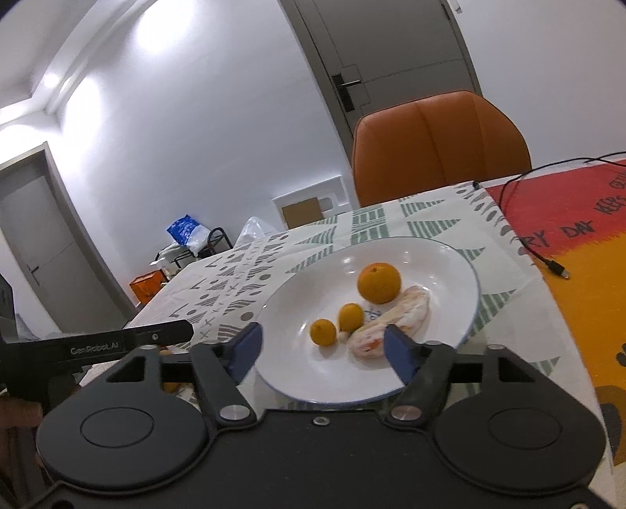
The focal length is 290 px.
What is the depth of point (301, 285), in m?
0.319
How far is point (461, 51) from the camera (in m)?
1.173
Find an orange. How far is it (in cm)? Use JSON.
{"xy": [379, 283], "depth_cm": 26.5}
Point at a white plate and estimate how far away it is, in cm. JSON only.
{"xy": [303, 370], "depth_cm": 23.7}
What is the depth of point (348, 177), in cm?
169.1
